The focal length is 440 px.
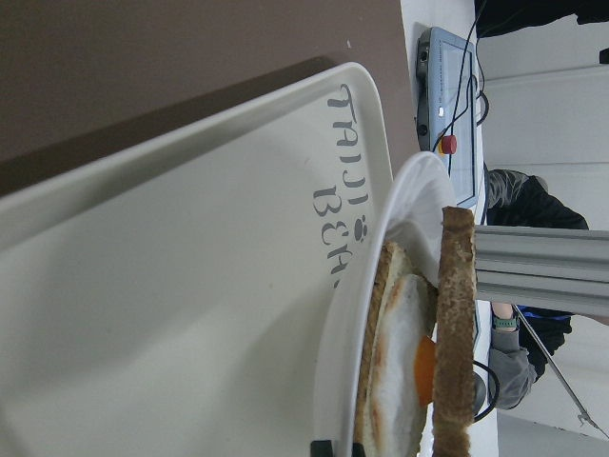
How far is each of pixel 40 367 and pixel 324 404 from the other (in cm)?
9.7

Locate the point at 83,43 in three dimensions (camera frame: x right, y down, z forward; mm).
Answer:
(-71, -60, 142)

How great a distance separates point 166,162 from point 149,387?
0.085 metres

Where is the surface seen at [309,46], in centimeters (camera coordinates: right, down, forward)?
(0.3, -10.3, 24.6)

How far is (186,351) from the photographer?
0.181m

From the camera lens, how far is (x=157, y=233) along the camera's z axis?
0.167 m

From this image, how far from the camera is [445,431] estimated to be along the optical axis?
14.8cm

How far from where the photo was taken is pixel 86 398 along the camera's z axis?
0.479 ft

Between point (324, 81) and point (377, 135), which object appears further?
point (377, 135)

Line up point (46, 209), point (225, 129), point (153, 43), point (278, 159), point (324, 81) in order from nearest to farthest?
point (46, 209), point (153, 43), point (225, 129), point (278, 159), point (324, 81)

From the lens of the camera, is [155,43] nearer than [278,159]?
Yes

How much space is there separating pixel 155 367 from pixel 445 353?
0.109m

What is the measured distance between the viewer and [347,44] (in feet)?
0.927

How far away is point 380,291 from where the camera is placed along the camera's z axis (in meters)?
0.183

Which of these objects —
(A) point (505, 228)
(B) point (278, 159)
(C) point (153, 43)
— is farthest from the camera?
(A) point (505, 228)

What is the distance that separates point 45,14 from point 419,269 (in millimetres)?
176

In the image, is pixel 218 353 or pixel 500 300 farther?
pixel 500 300

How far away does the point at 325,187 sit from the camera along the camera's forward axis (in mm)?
265

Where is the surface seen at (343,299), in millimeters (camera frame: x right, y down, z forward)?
(16, 29, 186)

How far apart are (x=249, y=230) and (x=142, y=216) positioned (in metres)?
0.060

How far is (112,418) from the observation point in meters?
0.154

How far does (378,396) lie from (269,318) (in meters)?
0.073

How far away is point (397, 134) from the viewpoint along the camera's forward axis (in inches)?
13.98
